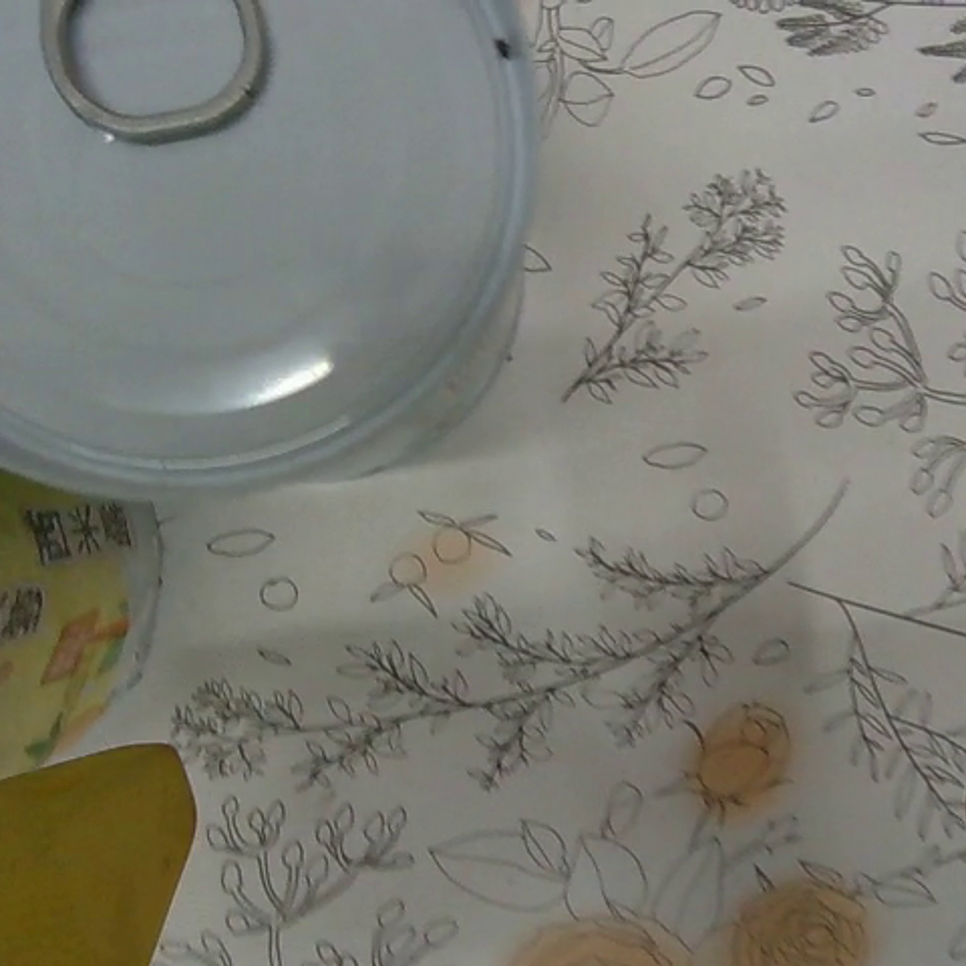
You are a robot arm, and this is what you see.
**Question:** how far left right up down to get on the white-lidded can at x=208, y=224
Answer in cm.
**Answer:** Left by 3.8 cm; up by 6.2 cm

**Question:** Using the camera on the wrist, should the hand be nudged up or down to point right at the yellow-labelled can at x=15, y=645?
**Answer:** Up

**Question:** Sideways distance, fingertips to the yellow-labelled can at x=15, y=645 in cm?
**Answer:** Left by 7.3 cm

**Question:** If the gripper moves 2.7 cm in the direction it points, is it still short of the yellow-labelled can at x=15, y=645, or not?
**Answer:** Nope

